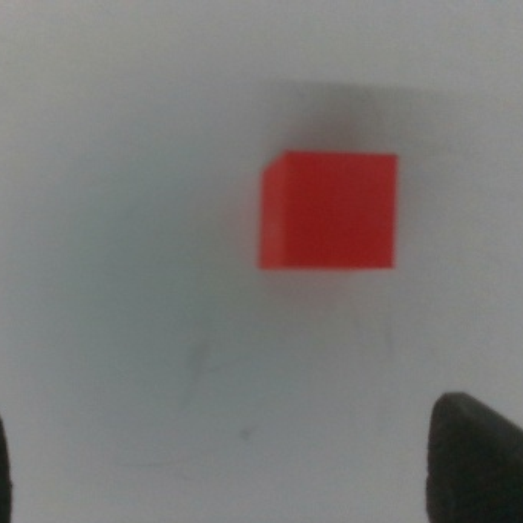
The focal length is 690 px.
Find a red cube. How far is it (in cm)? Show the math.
Location: (328, 210)
Edges: (326, 269), (329, 152)
Span in pixels = √((329 - 326)² + (269 - 152)²) = 117 px
Physical span ≈ 4.6 cm
Depth = focal length · physical span / span in pixels = 690 · 4.6 / 117 = 27.1 cm
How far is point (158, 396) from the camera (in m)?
0.320
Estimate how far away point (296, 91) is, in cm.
33.2
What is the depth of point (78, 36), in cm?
32.2
